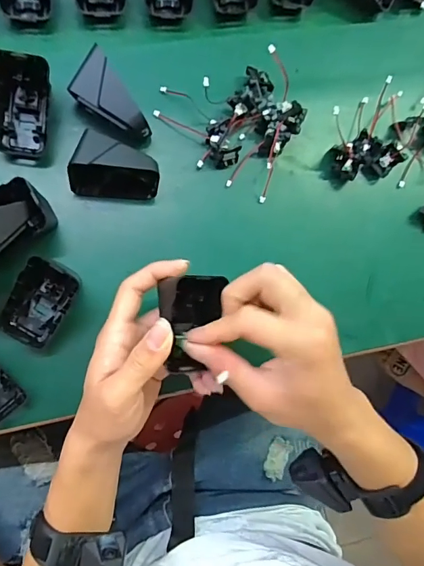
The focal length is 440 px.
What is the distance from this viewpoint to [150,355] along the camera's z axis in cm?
27.8

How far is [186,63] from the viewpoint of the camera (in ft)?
1.306

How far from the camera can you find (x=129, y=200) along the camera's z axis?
1.256ft

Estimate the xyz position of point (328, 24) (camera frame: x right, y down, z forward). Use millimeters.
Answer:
(108, -241, 446)

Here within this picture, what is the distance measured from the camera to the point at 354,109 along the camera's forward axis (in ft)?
1.406

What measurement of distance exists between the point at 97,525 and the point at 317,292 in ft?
0.895

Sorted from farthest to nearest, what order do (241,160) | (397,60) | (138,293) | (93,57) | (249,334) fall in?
1. (397,60)
2. (241,160)
3. (93,57)
4. (138,293)
5. (249,334)

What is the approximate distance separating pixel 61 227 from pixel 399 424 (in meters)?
0.975

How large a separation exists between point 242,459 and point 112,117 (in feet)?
1.171

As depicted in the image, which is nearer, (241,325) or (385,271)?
(241,325)

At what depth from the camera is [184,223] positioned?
0.391m

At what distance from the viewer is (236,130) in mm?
398

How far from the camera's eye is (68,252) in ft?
1.191

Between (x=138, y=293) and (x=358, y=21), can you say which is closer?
(x=138, y=293)

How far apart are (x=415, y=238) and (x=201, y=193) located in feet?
0.682

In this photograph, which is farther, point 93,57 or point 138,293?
point 93,57

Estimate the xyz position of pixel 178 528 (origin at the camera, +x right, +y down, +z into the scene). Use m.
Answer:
(-0.034, 0.244, 0.409)

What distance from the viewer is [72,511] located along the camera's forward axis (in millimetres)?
315

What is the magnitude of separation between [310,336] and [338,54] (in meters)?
0.307

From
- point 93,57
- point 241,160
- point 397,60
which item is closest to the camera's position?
point 93,57

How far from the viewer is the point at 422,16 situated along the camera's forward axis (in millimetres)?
472

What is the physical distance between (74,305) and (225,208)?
0.155 m

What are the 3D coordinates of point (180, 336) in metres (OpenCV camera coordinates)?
(-0.023, 0.039, 0.303)
